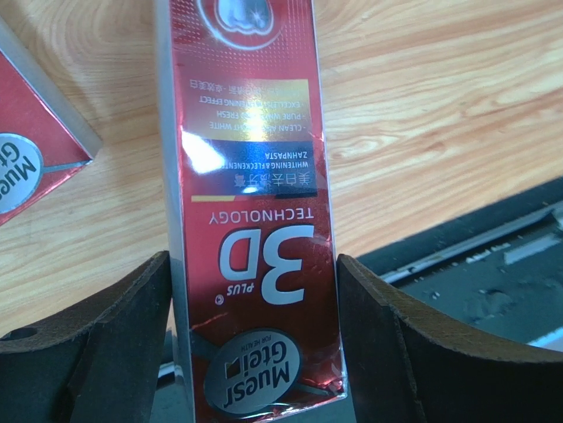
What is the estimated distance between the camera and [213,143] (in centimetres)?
12.2

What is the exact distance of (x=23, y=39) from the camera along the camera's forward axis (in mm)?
161

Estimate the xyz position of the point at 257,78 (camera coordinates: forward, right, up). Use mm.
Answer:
(130, -8, 45)

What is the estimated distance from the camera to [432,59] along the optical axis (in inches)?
9.21

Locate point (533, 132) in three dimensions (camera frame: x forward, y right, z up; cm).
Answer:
(28.2, 17.9, 5.6)

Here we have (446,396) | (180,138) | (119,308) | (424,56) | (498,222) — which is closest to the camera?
(446,396)

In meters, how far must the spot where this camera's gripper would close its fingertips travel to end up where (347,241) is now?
0.122

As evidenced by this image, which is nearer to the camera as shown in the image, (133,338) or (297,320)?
(133,338)

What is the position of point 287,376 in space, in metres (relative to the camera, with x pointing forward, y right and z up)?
(0.130, 0.002, -0.056)

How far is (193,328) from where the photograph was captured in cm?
11.6

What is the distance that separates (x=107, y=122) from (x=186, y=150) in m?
0.090

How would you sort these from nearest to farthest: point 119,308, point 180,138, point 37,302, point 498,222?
point 119,308 < point 180,138 < point 37,302 < point 498,222

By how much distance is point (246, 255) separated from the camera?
0.124 m

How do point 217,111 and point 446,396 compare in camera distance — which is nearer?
point 446,396

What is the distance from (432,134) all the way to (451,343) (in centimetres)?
20.8

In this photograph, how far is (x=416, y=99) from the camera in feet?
0.786

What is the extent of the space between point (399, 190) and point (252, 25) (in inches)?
6.36

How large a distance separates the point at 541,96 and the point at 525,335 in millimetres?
210

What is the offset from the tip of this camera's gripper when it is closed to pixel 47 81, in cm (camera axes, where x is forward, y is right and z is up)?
(0.8, -9.0, 7.6)

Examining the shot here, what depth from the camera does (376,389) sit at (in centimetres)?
9.8

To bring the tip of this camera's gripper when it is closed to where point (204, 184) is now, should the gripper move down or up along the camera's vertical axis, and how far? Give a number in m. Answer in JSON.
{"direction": "up", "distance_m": 0.029}

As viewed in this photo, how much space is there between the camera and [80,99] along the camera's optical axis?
17.6 centimetres

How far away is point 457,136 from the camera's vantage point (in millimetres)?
260

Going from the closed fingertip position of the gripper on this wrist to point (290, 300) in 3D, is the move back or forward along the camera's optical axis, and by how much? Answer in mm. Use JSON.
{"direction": "back", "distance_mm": 18}

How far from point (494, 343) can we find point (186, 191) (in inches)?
3.48

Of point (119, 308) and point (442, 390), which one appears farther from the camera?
point (119, 308)

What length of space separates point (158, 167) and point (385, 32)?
0.482 feet
